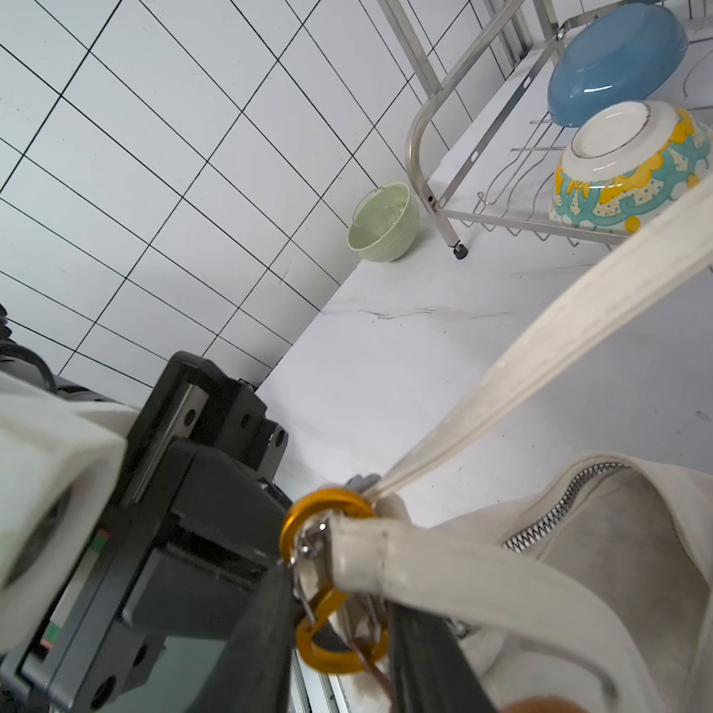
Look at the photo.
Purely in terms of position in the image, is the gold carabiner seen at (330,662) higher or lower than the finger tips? lower
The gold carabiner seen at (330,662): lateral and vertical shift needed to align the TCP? 0.3 centimetres to the left; 1.7 centimetres down
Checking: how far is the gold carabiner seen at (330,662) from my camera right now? 9.7 centimetres
